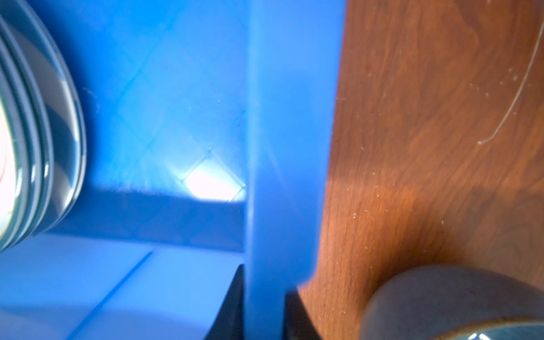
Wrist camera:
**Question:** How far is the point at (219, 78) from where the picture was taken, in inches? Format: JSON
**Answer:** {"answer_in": 5.4}

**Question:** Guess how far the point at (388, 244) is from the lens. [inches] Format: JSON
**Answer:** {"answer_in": 6.1}

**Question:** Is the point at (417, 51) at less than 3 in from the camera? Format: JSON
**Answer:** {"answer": false}

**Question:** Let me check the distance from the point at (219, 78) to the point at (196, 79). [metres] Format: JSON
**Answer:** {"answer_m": 0.017}

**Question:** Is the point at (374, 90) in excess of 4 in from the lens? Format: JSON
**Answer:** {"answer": true}

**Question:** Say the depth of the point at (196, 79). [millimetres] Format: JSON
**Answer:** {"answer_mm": 138}

